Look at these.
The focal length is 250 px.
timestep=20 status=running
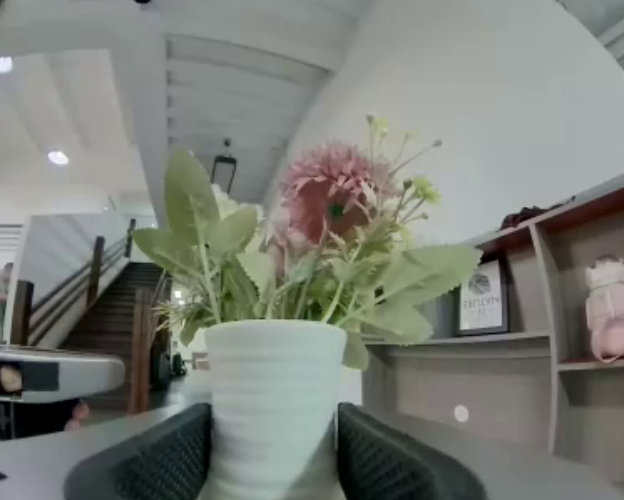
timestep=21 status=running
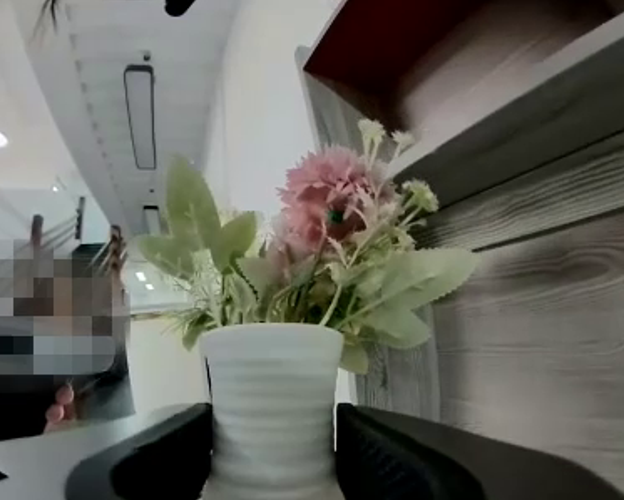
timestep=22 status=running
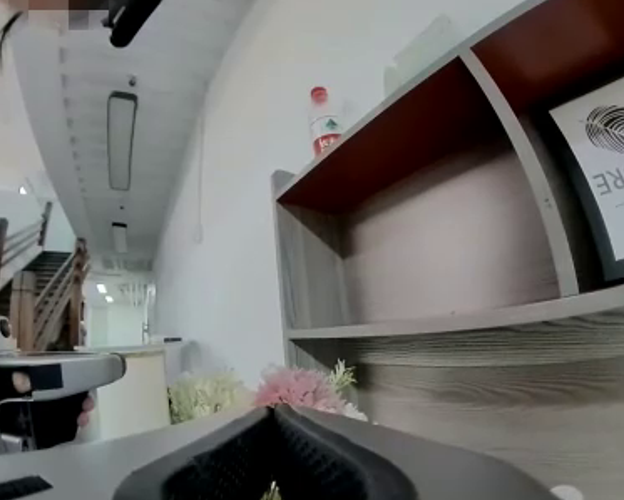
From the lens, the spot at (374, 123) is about 27.7 cm away.
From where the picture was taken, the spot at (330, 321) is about 40.6 cm away.
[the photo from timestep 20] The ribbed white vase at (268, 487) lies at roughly 6.1 cm from the camera.
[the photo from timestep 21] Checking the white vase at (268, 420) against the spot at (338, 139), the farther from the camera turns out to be the spot at (338, 139).
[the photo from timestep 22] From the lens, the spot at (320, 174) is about 35.9 cm away.
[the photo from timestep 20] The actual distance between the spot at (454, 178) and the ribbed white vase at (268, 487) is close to 37.3 cm.
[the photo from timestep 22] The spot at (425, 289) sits 34.9 cm from the camera.
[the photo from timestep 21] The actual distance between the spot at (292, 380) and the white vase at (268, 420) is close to 1.6 cm.
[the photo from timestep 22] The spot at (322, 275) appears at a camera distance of 42.9 cm.
